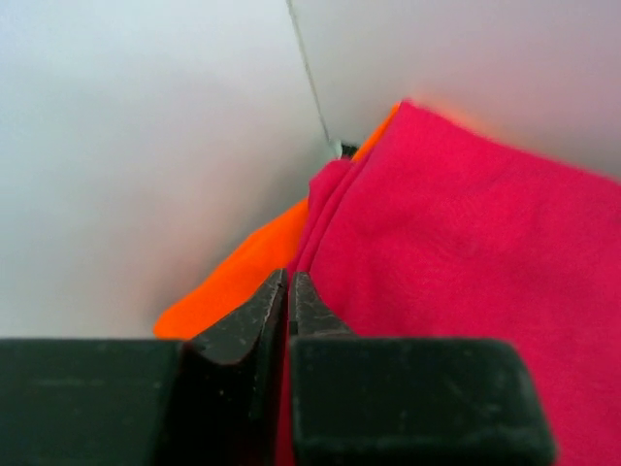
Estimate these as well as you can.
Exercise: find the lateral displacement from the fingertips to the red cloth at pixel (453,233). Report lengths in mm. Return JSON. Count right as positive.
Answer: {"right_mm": 69}
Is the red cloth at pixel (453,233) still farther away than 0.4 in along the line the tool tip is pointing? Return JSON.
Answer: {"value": true}
